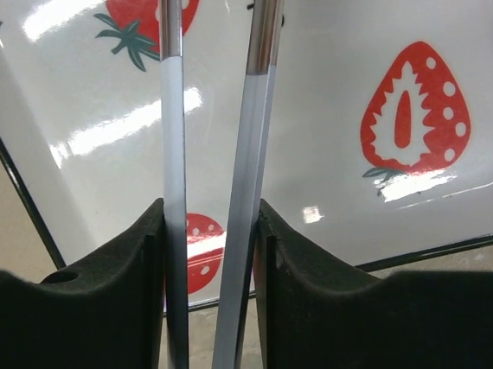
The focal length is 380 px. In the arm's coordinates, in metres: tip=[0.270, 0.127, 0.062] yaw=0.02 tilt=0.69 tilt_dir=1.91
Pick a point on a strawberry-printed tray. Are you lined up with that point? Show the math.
Strawberry-printed tray: at (420, 168)
Spot straight below the gripper: (235, 175)
Error right in the picture ≈ 0.086 m
Error up in the picture ≈ 0.008 m
Picture right, in the arm's axes = (cos(yaw), sin(yaw)) = (cos(0.02), sin(0.02)) = (1.000, 0.020)
Picture up, in the arm's axes = (-sin(yaw), cos(yaw)) = (-0.020, 1.000)
Move = error right × picture right + error up × picture up = 0.086 × (1.000, 0.020) + 0.008 × (-0.020, 1.000) = (0.086, 0.010) m
Goal = tip + move = (0.270, 0.127) + (0.086, 0.010) = (0.356, 0.137) m
Distance to move = √(0.086² + 0.010²) = 0.087 m
Lined up (within 0.02 m)? 0.087 ≥ 0.02, so no
